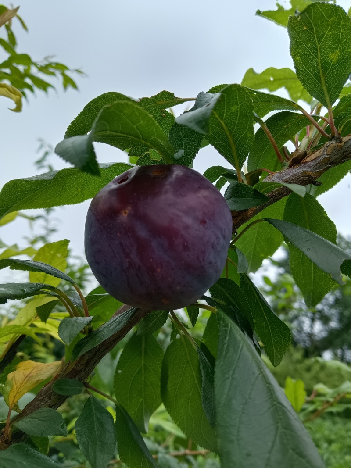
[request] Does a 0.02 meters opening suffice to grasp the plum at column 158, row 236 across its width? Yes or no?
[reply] no
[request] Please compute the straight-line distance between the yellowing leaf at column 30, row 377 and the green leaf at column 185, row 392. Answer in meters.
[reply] 0.065 meters
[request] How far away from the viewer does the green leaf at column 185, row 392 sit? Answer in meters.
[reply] 0.254 meters
